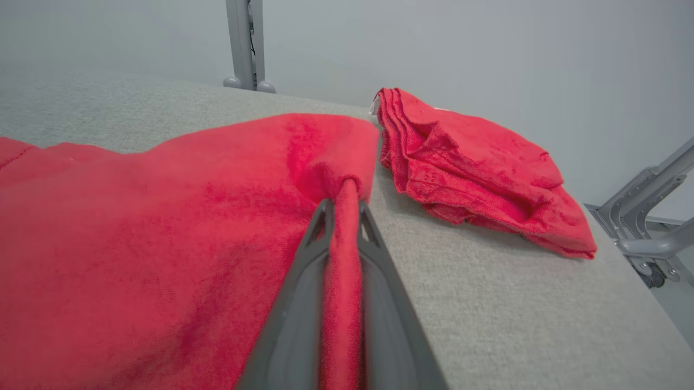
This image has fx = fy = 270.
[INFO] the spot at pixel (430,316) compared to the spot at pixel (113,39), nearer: the spot at pixel (430,316)
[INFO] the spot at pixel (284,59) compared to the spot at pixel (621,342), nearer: the spot at pixel (621,342)
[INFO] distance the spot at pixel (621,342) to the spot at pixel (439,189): 14.4 cm
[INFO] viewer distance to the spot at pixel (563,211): 17.7 cm
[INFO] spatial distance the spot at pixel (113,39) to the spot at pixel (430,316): 74.0 cm
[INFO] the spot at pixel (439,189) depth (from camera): 16.9 cm
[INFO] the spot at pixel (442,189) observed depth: 16.9 cm
